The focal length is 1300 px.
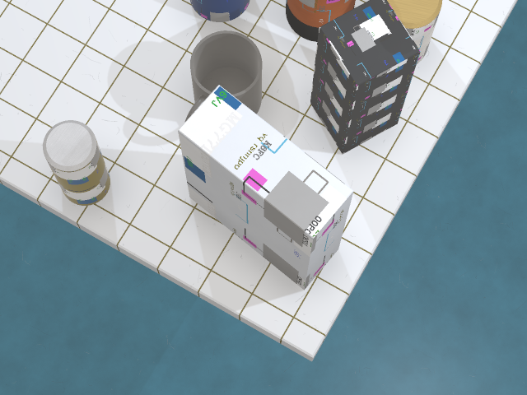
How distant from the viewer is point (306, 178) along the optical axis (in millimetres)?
1170

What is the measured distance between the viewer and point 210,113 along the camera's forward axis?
1187 mm

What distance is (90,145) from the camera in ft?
4.179

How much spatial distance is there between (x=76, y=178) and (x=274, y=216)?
0.738 ft

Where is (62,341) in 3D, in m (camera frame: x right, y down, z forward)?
(-0.323, 0.231, 2.091)

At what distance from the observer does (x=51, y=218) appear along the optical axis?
2.146m

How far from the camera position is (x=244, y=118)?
1186mm

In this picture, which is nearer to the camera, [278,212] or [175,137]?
[278,212]

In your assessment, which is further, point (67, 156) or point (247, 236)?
point (247, 236)

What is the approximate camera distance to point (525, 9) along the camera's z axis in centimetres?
225.4

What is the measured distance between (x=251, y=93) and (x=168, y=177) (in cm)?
13.9

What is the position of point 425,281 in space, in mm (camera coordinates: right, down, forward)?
(264, 136, 2121)

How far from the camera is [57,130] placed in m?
1.278

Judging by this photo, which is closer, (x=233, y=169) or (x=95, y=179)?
(x=233, y=169)

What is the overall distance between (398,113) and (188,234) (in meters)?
0.258

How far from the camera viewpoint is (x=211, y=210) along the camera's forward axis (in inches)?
54.04

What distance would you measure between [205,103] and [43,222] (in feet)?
3.320
